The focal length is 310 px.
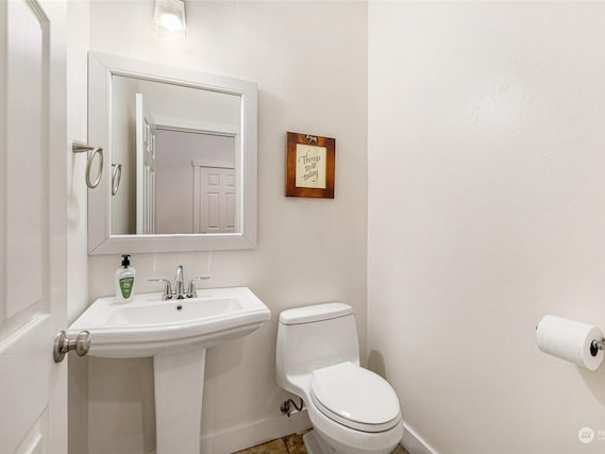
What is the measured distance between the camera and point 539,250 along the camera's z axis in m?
0.97

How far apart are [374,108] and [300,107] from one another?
454 mm

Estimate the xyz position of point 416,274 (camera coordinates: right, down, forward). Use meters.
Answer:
(0.56, 0.24, 1.49)

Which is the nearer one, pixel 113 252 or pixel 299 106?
pixel 113 252

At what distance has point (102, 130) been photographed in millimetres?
1349

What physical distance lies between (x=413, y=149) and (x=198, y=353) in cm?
135

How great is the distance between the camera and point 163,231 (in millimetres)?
1472

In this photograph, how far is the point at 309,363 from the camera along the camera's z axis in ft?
5.05

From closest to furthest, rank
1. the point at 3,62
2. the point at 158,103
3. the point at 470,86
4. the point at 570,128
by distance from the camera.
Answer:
the point at 3,62 → the point at 570,128 → the point at 470,86 → the point at 158,103

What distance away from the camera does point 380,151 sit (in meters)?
1.76

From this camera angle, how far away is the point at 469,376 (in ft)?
4.00

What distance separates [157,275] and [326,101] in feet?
4.22

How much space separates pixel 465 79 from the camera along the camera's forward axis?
1241mm

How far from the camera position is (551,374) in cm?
94

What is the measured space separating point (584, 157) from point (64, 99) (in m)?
1.35

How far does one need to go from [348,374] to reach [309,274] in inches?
21.5

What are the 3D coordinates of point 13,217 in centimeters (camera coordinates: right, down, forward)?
(-44, -1, 49)

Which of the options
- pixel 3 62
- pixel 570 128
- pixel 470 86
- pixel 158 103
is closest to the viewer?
pixel 3 62

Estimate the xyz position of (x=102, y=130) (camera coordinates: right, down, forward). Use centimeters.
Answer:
(-84, -41, 135)

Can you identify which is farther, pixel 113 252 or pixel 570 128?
pixel 113 252

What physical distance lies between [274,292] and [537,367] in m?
1.15

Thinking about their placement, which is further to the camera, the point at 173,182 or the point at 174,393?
the point at 173,182

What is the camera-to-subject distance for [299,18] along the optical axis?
1711mm
